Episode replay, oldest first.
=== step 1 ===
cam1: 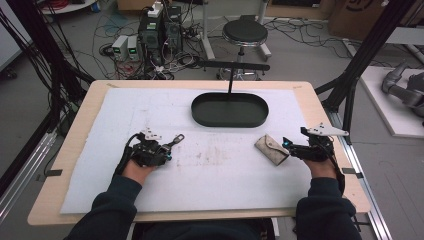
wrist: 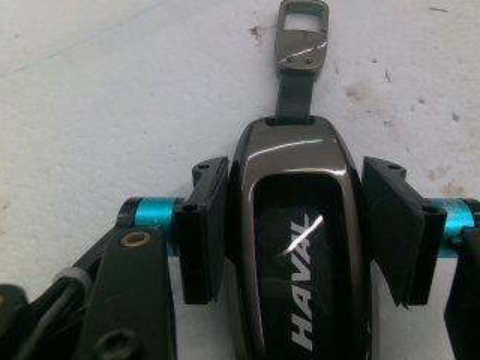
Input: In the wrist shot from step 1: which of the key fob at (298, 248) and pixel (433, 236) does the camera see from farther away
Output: The key fob at (298, 248).
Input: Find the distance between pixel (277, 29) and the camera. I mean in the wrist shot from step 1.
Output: 0.129 m.
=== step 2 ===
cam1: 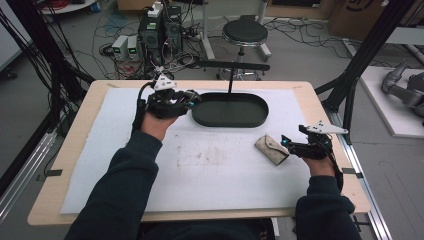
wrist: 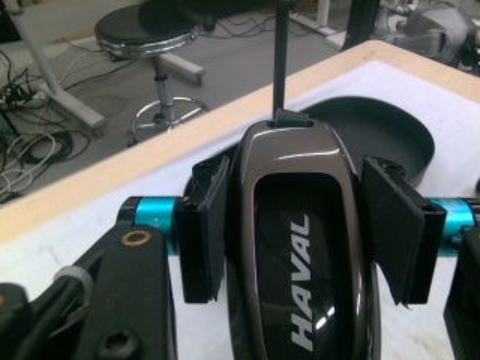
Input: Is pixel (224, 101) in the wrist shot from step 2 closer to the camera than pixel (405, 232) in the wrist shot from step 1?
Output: No.
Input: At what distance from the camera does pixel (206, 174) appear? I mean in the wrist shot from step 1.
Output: 0.091 m.
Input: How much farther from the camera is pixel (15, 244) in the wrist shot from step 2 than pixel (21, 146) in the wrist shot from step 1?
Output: 0.193 m.
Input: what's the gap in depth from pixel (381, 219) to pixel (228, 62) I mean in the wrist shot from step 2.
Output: 1.798 m.
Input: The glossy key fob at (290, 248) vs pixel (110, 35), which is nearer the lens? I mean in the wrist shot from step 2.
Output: The glossy key fob at (290, 248).
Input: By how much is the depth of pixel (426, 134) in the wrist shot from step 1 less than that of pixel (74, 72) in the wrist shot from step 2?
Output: 1.760 m.
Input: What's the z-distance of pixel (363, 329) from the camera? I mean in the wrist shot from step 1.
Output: 0.079 m.
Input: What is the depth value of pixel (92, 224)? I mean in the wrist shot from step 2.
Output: 0.331 m.
